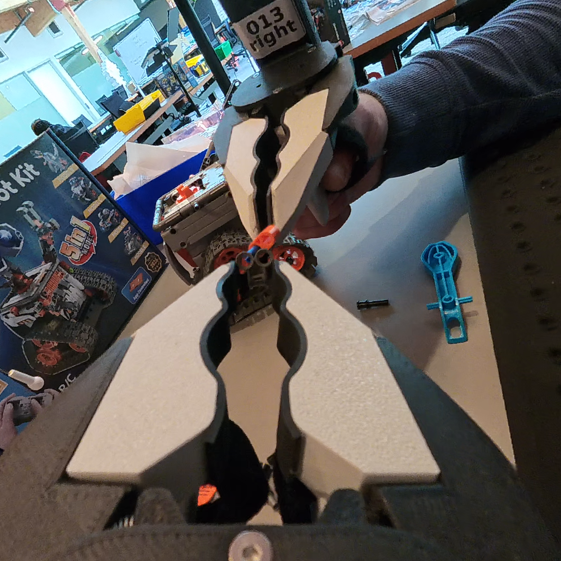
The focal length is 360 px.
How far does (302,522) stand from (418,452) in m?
0.174

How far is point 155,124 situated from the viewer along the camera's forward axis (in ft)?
9.206

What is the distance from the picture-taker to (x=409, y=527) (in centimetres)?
5.5

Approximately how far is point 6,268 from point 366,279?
1.222ft

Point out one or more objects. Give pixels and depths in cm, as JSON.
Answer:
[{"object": "toy kit box", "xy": [10, 260], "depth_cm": 37.3}]

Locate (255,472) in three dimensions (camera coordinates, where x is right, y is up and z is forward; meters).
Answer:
(-0.018, -0.129, 0.230)

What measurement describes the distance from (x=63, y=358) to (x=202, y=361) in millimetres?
400

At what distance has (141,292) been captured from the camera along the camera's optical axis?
0.503 metres

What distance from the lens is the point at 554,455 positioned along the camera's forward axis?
0.162 meters

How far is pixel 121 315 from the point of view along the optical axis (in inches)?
18.55

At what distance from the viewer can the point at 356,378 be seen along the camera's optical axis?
8.2 centimetres

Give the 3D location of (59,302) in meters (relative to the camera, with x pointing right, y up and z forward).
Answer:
(-0.262, -0.028, 0.406)

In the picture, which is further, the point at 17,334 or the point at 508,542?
the point at 17,334

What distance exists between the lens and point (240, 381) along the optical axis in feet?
0.998

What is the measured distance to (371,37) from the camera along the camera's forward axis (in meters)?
1.471

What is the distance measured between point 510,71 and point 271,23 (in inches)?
7.67
